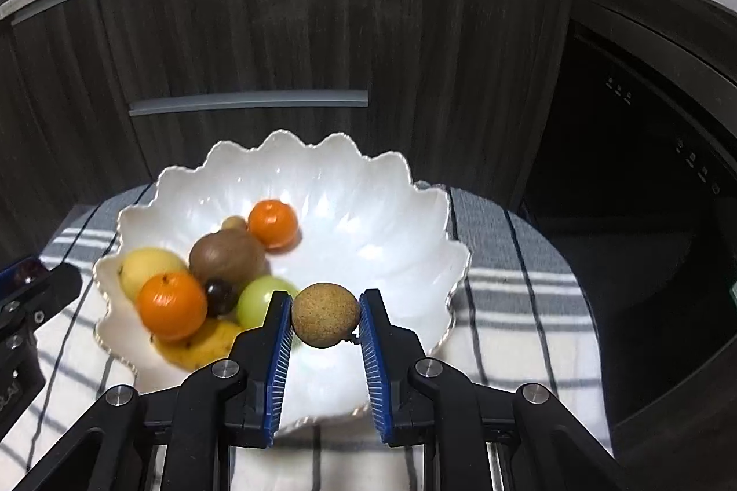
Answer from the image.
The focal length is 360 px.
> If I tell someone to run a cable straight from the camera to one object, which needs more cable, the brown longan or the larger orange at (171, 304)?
The larger orange
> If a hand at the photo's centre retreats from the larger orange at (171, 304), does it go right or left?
Right
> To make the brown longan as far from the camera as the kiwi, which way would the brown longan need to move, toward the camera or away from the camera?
Away from the camera
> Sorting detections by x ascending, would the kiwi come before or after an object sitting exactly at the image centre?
Before
